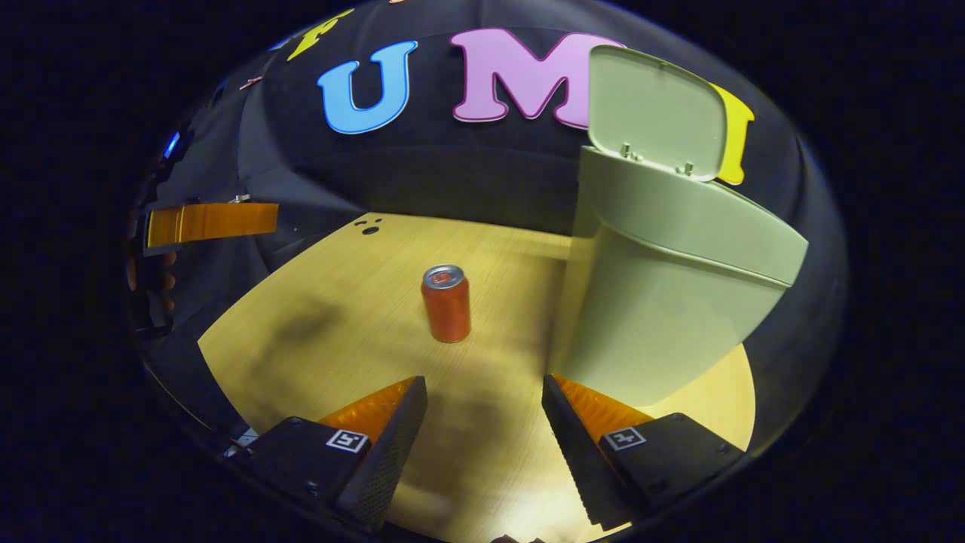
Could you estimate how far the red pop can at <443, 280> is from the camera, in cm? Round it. 30 cm
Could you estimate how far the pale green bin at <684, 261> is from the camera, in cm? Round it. 10 cm
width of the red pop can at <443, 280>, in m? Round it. 0.06 m
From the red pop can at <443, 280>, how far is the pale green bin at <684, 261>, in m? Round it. 0.26 m
